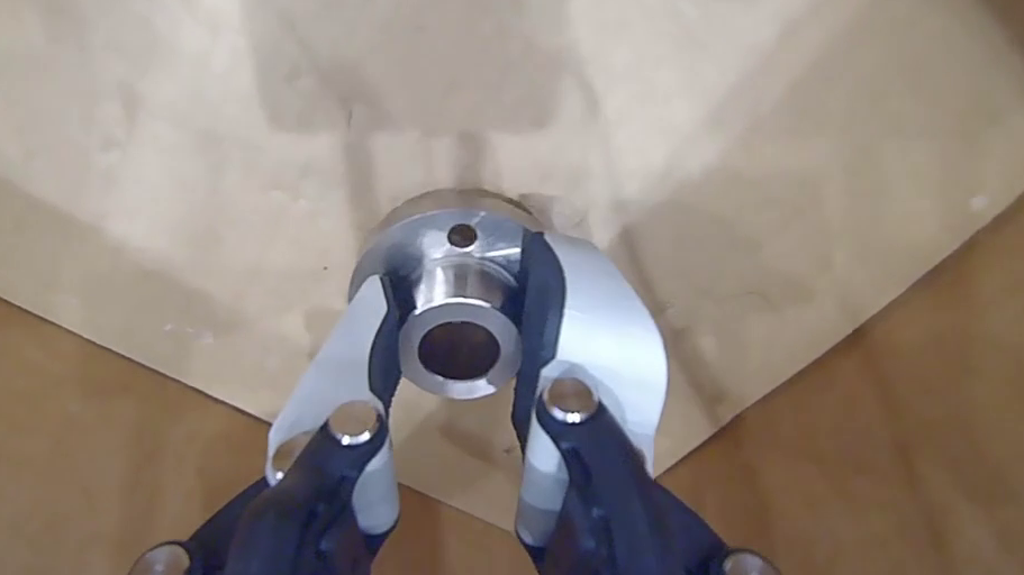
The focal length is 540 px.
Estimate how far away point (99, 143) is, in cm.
12.8
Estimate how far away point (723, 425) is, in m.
0.172
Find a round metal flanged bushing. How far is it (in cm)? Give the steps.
Position in the image: (450, 249)
Edge pixels: (425, 389), (455, 191)
Span in pixels = √((455 - 425)² + (389 - 191)²) = 200 px
Actual span ≈ 4.6 cm
Depth = focal length · actual span / span in pixels = 540 · 4.6 / 200 = 12.4 cm
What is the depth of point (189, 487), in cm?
15.1
